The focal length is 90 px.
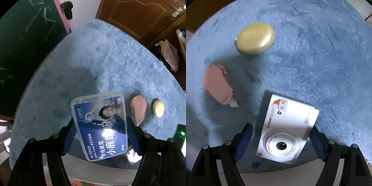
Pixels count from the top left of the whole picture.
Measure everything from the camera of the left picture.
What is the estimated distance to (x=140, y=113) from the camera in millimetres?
192

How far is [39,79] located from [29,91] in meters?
0.039

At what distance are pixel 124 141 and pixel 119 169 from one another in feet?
0.504

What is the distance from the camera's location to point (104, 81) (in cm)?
20.5

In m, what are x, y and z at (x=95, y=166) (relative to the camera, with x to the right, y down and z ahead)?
(0.001, 0.178, 0.160)

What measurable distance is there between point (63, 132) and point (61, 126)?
10.3cm

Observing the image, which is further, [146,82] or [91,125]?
[146,82]

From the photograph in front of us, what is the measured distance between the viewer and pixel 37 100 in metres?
0.173

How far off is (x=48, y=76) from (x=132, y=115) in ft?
0.741

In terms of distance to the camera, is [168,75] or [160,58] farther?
[160,58]

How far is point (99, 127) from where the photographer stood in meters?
0.093

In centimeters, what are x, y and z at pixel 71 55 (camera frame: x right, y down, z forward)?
(-5.7, -9.5, 20.3)

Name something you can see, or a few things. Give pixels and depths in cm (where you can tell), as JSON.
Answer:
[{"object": "pink oval case", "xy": [138, 109], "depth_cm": 19.2}, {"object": "green light", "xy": [182, 134]}, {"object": "gold oval case", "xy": [158, 109], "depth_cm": 20.4}, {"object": "clear dental floss box", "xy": [100, 125]}, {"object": "brown wooden door", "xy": [136, 18]}, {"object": "green chalkboard", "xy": [14, 50]}]

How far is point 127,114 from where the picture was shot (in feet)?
0.656

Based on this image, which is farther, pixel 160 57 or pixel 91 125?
pixel 160 57

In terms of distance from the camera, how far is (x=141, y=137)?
68 millimetres

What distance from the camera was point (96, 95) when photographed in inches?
3.65

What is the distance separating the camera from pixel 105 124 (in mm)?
94
